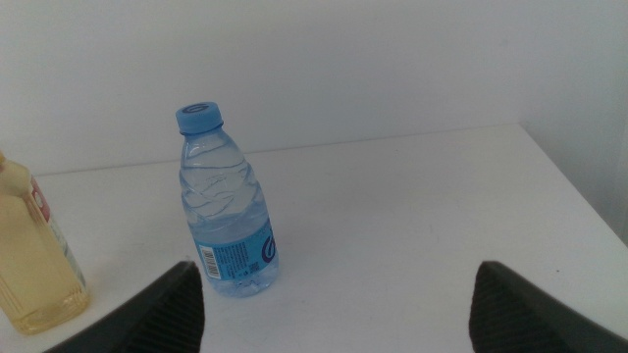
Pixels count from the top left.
Counting only the direction the gripper points, the tea bottle at (28, 265) is ahead of the jaw tips by 21.1 cm.
Taken left-right from the claw, the tea bottle at (28, 265) is located 23.7 cm left.
